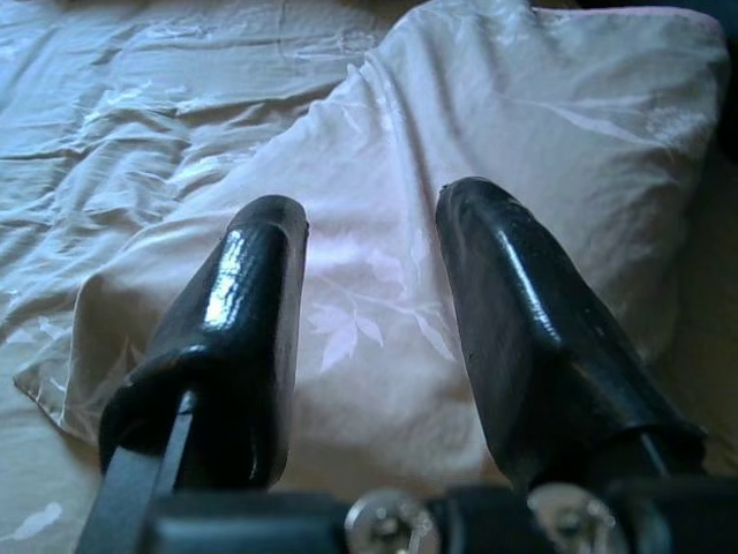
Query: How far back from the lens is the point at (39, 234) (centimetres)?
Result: approximately 53.9cm
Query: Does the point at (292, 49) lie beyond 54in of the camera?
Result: no
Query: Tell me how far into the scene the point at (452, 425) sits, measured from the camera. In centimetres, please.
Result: approximately 22.5cm
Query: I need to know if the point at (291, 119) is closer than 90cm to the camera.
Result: yes
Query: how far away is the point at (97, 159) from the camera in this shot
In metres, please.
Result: approximately 0.618m
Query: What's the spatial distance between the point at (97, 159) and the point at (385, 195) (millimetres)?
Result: approximately 463mm
